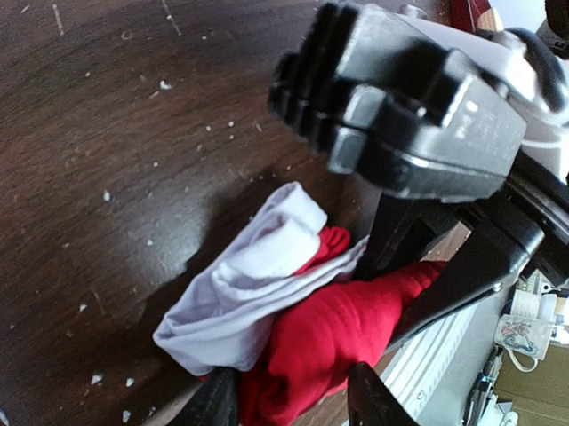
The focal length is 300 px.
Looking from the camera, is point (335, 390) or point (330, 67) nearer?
point (330, 67)

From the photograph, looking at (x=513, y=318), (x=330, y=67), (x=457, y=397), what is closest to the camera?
(x=330, y=67)

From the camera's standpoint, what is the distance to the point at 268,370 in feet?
0.282

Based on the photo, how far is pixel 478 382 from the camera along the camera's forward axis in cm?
49.6

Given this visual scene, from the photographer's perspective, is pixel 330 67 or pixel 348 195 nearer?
pixel 330 67

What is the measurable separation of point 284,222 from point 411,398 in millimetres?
244

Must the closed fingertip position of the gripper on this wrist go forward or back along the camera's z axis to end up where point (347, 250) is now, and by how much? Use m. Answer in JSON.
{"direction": "forward", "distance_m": 0.035}

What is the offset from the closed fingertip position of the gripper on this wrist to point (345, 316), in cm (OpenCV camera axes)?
(1.6, -2.1, 0.2)

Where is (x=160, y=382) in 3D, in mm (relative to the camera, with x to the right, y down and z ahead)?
(-48, 58, 90)

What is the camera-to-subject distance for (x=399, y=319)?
0.363 feet

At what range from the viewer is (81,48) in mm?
64

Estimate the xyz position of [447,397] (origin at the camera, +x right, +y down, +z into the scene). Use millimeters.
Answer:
(223, 254, 342)

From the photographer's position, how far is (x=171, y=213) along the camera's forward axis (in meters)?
0.091

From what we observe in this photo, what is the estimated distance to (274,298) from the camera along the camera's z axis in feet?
0.306

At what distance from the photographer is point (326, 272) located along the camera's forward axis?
11.2 cm

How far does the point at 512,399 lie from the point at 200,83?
2.964 metres

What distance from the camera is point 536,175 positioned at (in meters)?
0.078

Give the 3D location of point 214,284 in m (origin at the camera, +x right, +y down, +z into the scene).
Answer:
(-0.025, 0.020, 0.091)

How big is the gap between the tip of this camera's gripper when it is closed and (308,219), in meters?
0.055

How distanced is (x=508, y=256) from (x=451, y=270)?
0.073ft

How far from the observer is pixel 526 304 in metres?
0.583

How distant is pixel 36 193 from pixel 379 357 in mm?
127

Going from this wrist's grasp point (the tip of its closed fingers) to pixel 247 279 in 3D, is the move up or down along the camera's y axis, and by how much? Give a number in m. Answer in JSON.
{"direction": "up", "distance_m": 0.034}

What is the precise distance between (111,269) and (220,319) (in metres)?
0.037

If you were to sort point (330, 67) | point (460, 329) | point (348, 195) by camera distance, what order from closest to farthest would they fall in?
point (330, 67) → point (348, 195) → point (460, 329)
